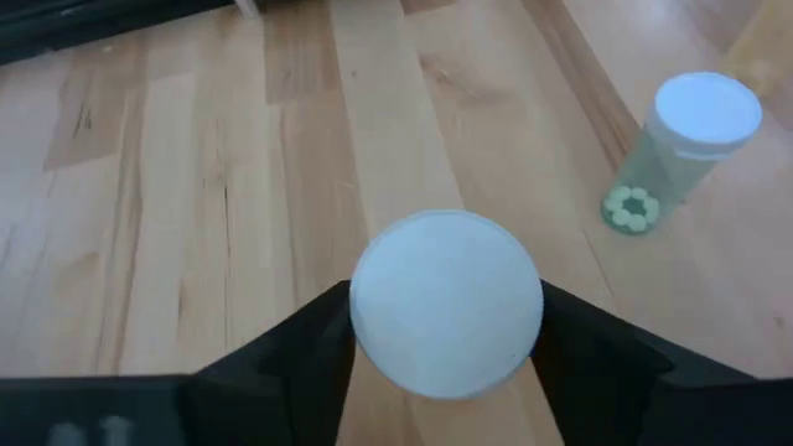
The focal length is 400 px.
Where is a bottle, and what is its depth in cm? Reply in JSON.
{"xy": [706, 112], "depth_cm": 11.1}
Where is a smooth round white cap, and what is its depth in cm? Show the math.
Location: (447, 289)
Endpoints: (351, 304), (542, 304)
Apparent span = 542 − 351 = 191 px
Actual span ≈ 4.3 cm
Depth = focal length × actual span / apparent span = 400 × 4.3 / 191 = 9.0 cm
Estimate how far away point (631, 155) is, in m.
0.140
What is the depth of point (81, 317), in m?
0.179
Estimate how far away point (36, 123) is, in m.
0.244
